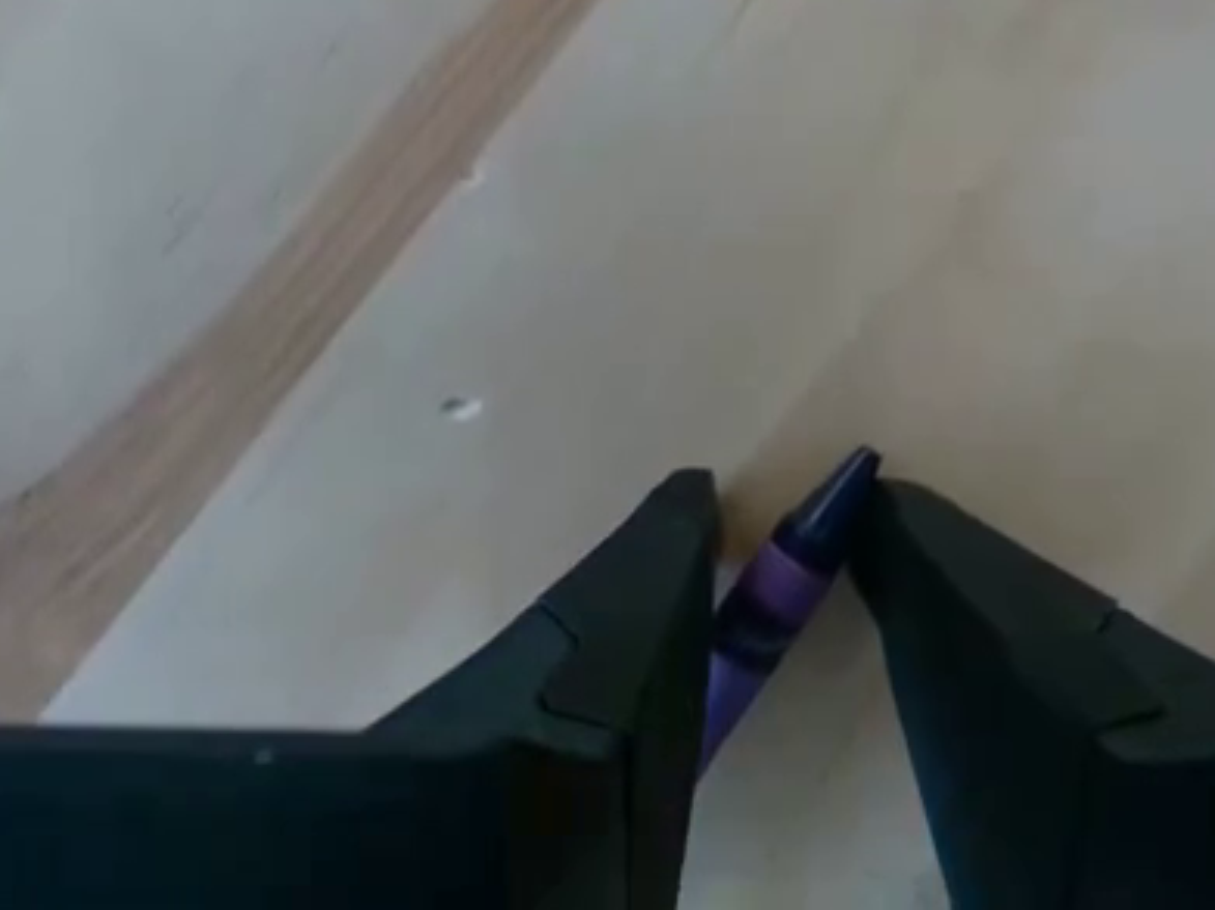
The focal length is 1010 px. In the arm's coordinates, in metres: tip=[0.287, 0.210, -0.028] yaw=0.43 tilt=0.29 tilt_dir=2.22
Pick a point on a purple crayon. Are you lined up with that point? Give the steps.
Purple crayon: at (772, 607)
Where the gripper would land: (808, 534)
Error right in the picture ≈ -0.004 m
Error up in the picture ≈ -0.001 m
Picture right, in the arm's axes = (cos(yaw), sin(yaw)) = (cos(0.43), sin(0.43)) = (0.909, 0.417)
Picture up, in the arm's axes = (-sin(yaw), cos(yaw)) = (-0.417, 0.909)
Move = error right × picture right + error up × picture up = -0.004 × (0.909, 0.417) + (-0.001) × (-0.417, 0.909) = (-0.003, -0.003) m
Goal = tip + move = (0.287, 0.210) + (-0.003, -0.003) = (0.284, 0.207) m
Distance to move = √((-0.003)² + (-0.003)²) = 0.004 m
Lined up (within 0.02 m)? 0.004 < 0.02, so yes
